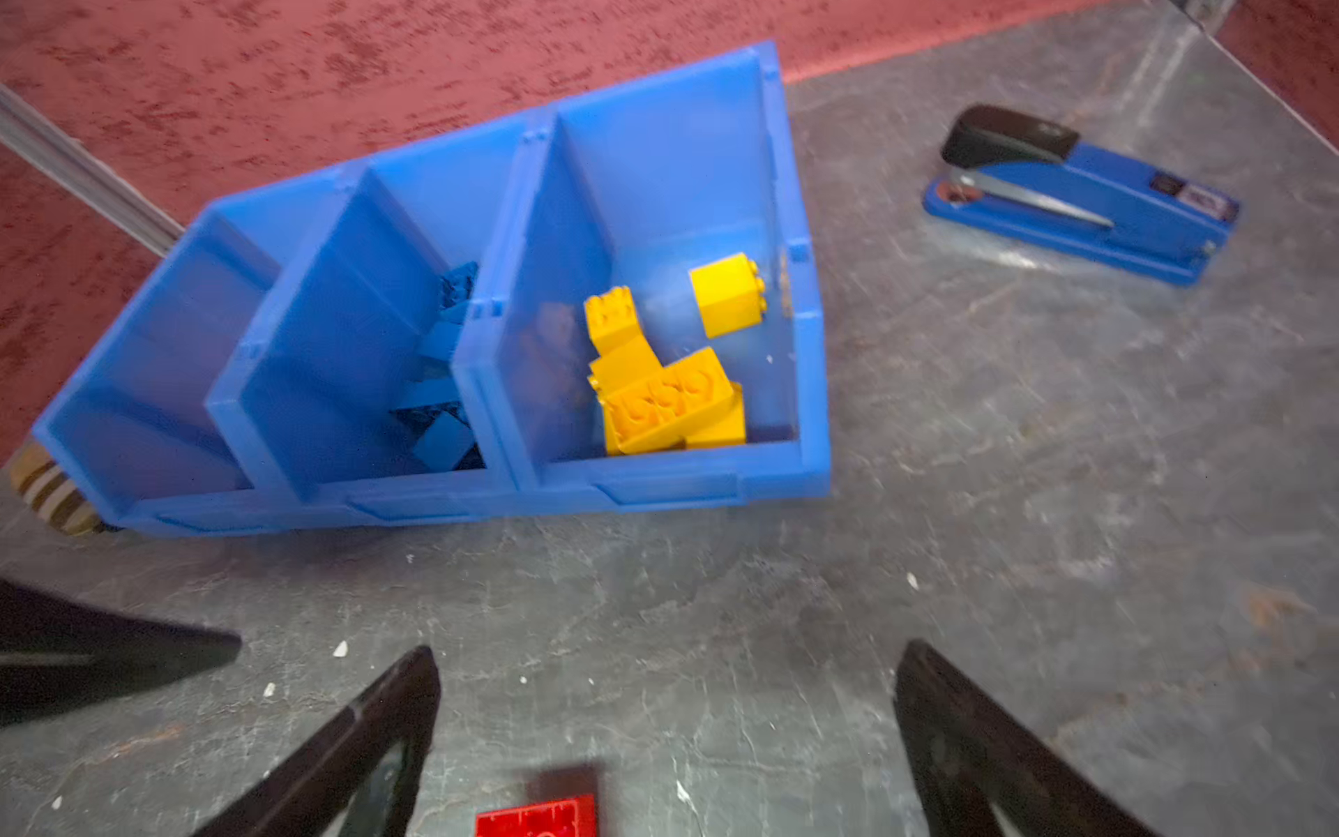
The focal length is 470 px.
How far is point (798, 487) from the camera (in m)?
0.222
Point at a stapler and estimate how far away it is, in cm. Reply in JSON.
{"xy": [1029, 184], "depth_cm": 28.0}
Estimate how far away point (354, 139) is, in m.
0.557
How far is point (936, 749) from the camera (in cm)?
8.3
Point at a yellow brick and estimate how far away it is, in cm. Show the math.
Position in the image: (611, 312)
Edges: (603, 294), (620, 345)
Span in the image = √((620 - 603)² + (345 - 294)²) = 54 px
Physical span ≈ 3.5 cm
Depth = focal length × physical span / span in the image = 470 × 3.5 / 54 = 30.5 cm
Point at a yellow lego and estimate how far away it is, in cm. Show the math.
Position in the image: (727, 283)
Edges: (698, 304), (764, 283)
Span in the image = √((764 - 698)² + (304 - 283)²) = 69 px
Physical span ≈ 4.3 cm
Depth = focal length × physical span / span in the image = 470 × 4.3 / 69 = 29.3 cm
